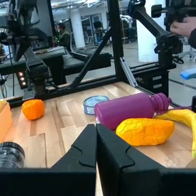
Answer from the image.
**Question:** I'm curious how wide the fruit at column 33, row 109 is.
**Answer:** Maybe 7.3 cm.

